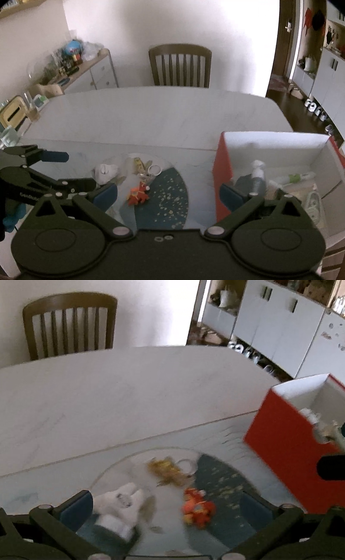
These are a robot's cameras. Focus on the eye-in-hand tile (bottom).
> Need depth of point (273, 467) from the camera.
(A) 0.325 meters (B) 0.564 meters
(A)
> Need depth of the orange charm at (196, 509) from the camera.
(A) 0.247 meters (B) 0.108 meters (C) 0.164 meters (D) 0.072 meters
(A)
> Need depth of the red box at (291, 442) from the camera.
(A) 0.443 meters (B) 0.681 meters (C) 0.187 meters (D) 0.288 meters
(D)
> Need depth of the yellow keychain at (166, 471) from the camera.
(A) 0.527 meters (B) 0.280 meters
(B)
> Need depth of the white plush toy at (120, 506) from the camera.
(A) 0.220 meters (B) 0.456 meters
(A)
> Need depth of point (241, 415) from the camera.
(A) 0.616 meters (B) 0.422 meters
(B)
